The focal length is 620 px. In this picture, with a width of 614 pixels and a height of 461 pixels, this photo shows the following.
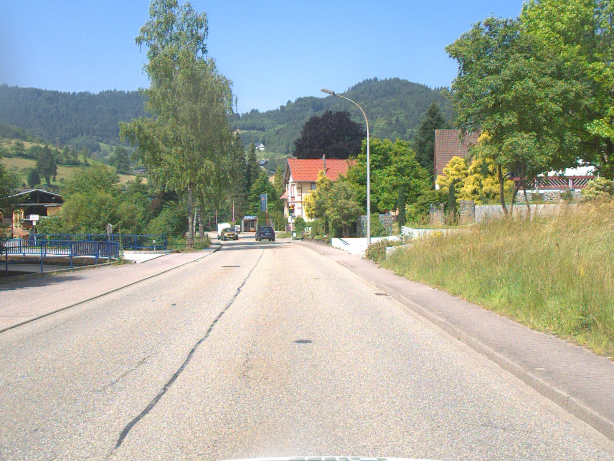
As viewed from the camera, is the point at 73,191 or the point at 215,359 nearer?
the point at 215,359

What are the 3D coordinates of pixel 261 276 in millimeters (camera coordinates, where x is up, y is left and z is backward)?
(-1407, 1463, -19931)

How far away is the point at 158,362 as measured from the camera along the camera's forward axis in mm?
7151

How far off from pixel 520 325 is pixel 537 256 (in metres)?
2.43

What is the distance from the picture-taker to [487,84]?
21963 mm

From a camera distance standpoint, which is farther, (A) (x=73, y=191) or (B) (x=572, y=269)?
(A) (x=73, y=191)

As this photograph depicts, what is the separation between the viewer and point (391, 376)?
6.58 m

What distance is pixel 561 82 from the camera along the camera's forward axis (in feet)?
73.4

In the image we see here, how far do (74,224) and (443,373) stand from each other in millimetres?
49542

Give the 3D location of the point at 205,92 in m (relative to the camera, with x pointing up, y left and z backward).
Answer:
(8.69, 6.69, -40.96)

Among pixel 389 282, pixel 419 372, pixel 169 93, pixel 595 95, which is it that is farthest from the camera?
pixel 169 93

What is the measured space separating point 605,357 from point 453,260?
8.79 m

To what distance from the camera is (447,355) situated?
7612 millimetres

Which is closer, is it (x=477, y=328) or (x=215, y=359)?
(x=215, y=359)

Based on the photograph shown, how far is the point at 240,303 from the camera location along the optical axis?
12.8m

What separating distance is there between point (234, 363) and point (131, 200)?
174 feet

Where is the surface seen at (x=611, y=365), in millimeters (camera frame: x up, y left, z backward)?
(-1323, -3128, -6394)

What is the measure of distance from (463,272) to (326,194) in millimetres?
38066

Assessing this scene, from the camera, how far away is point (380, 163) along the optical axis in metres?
59.5

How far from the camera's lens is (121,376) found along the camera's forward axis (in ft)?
21.6

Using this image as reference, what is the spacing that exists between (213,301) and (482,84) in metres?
13.9

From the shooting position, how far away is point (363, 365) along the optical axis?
275 inches

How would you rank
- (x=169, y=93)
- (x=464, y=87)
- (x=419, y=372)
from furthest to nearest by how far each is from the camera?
(x=169, y=93)
(x=464, y=87)
(x=419, y=372)
